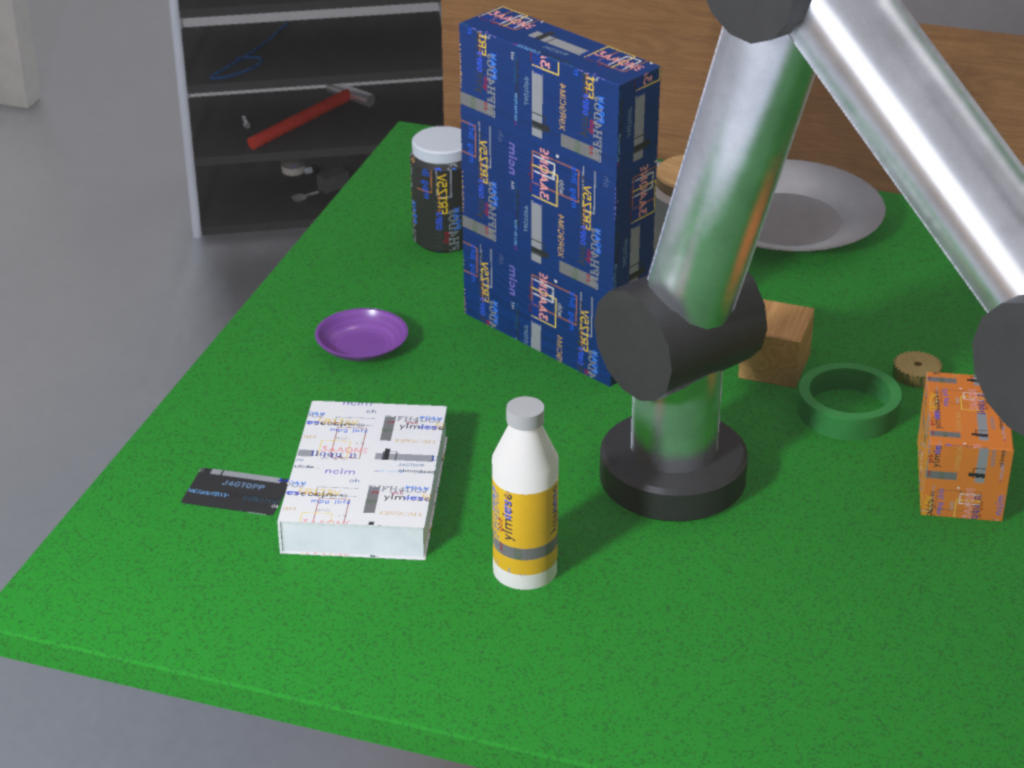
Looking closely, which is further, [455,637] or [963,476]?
[963,476]

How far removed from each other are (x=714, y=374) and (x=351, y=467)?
32.7 centimetres

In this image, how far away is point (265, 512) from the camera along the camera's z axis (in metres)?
1.754

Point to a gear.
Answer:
(915, 368)

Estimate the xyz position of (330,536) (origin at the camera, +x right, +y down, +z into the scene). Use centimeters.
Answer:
(-15.4, 12.9, 169.5)

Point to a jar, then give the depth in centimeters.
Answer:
(437, 189), 208.8 centimeters

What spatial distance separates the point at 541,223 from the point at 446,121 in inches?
29.24

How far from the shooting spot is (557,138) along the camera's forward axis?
182.8 cm

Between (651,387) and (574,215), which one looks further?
(574,215)

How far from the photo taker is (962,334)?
1998 mm

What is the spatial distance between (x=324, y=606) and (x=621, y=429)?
327mm

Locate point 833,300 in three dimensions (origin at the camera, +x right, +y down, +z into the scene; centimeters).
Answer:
(33.0, -8.6, 205.3)

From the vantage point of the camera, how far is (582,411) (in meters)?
1.886

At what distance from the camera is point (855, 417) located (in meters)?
1.834

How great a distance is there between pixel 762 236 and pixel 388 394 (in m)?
0.490

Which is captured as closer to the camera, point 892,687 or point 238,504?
point 892,687

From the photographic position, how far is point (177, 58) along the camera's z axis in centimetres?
374.7

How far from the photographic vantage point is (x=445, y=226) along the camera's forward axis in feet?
6.930

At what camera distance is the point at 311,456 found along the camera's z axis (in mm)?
1765
